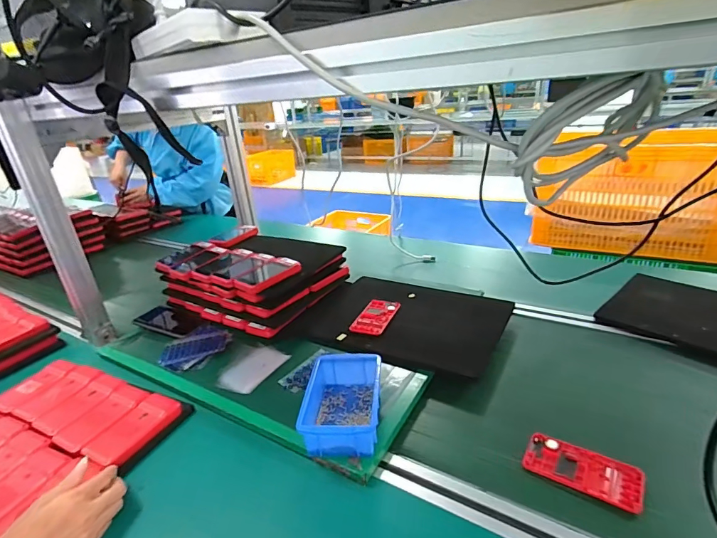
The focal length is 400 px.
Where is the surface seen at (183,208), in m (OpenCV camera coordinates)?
(-0.764, -0.262, 1.745)

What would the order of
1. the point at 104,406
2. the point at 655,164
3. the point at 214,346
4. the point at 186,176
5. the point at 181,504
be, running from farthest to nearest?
the point at 186,176, the point at 655,164, the point at 214,346, the point at 104,406, the point at 181,504

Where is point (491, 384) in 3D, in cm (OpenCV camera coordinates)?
(20.9, 18.1, 62.8)

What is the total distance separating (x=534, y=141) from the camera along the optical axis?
0.355 metres

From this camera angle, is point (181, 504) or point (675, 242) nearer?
point (181, 504)

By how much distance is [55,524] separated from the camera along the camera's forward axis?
420 millimetres

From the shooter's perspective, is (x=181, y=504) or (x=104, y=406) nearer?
(x=181, y=504)

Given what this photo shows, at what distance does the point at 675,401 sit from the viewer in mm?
566

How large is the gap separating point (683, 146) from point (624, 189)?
23.9 cm

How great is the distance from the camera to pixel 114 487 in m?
0.475

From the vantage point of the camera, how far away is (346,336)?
0.734m

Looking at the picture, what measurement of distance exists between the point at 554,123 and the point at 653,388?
0.488 meters

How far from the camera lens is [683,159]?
1.435m

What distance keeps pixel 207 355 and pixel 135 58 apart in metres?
0.475

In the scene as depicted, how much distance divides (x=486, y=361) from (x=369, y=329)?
21.0 centimetres

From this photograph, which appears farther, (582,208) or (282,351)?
(582,208)

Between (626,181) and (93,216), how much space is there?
6.637ft

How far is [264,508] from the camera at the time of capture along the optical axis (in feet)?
1.691

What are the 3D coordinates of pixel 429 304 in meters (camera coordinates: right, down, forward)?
(0.146, 0.073, 0.816)

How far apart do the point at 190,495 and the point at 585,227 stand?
180.7cm

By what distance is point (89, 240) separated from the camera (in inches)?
55.66

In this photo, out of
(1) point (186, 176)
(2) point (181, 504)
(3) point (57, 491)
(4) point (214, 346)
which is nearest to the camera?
(3) point (57, 491)

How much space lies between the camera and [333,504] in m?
0.511
